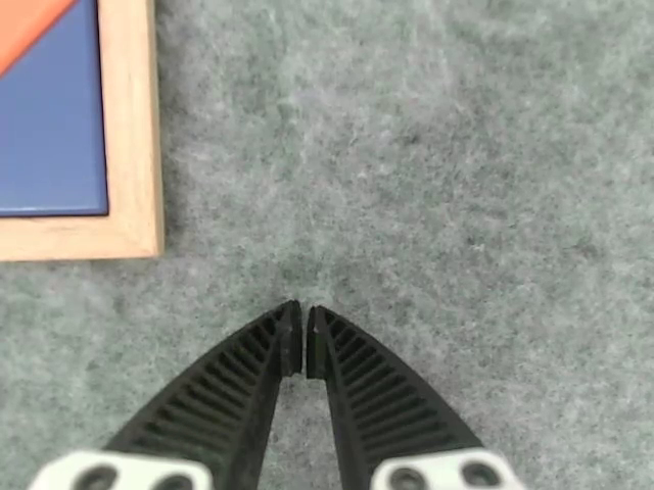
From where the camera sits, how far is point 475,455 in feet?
0.249

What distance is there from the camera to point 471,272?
13.0 centimetres

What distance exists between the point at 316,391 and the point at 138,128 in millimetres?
82

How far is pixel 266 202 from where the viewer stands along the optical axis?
11.9cm

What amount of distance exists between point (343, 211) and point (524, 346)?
67 mm

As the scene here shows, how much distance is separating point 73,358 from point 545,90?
0.143 meters

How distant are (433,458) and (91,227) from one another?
8.9cm

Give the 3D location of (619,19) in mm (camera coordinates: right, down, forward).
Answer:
(83, -61, 129)

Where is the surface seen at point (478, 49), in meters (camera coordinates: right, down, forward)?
(0.042, -0.051, 0.123)

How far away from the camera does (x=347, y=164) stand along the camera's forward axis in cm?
12.2

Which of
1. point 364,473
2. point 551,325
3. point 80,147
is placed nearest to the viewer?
point 364,473

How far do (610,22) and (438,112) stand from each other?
0.056 metres

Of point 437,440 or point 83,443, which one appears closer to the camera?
point 437,440

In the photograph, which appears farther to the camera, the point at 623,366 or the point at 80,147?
the point at 623,366

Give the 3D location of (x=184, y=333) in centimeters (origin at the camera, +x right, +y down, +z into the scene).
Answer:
(-3.5, 2.4, 12.0)

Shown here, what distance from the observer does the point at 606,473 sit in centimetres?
14.5

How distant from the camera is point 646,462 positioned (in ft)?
0.481

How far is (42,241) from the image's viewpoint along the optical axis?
108 mm

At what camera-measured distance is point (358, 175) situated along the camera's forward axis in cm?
12.2

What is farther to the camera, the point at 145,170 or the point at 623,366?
the point at 623,366

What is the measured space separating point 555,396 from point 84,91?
5.98 inches

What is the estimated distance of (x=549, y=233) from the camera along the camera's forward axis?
0.133 metres

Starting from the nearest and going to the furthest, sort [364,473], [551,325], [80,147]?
[364,473]
[80,147]
[551,325]
